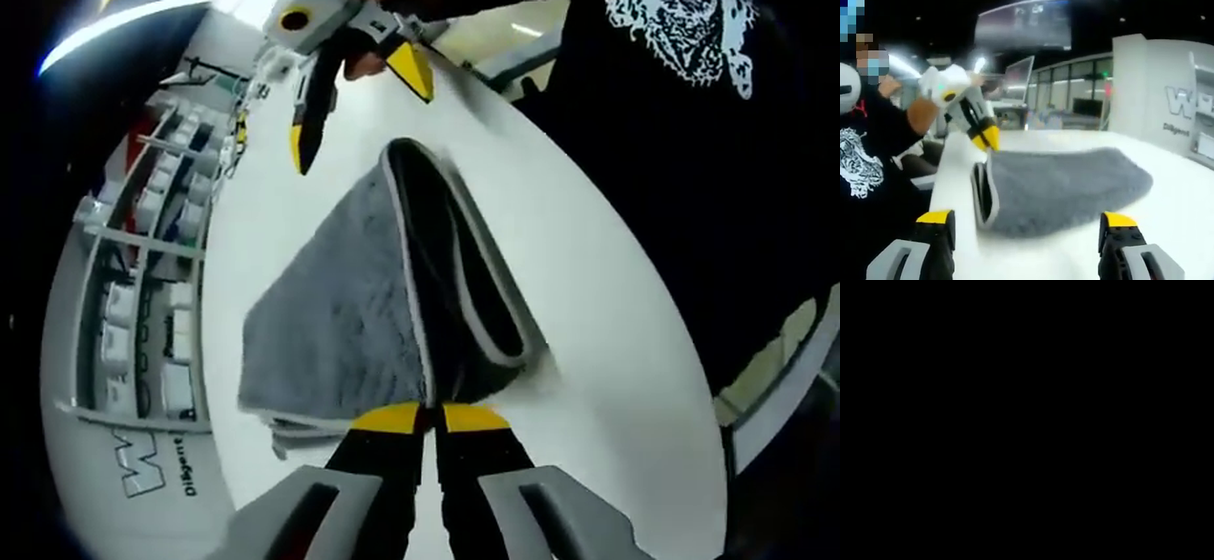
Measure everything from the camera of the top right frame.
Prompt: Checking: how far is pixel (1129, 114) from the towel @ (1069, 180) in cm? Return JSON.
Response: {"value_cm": 262.9}

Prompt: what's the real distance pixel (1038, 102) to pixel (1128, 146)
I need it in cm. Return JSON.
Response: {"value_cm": 526.0}

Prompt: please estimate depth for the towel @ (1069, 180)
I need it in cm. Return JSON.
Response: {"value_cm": 22.9}

